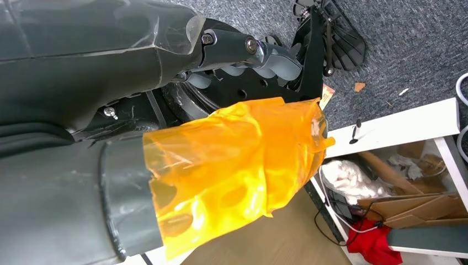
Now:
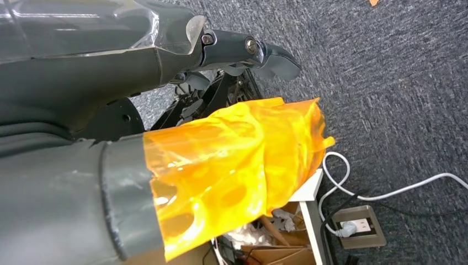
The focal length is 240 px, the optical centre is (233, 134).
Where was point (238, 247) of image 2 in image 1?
[354, 202]
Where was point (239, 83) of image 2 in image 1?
[328, 20]
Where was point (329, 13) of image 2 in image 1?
out of view
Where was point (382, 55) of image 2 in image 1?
out of view
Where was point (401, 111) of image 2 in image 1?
out of view
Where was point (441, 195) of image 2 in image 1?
out of view
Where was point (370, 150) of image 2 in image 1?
out of view
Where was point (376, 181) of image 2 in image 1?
out of view
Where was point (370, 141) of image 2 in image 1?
out of view
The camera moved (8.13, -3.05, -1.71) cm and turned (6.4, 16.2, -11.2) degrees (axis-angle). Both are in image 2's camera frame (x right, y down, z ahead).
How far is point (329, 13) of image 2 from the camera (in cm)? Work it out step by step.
Match in image 1: out of view, so can't triangulate
Depth ≈ 55.3 cm
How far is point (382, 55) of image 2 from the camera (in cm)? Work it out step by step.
Match in image 1: out of view, so can't triangulate
Depth ≈ 52.7 cm
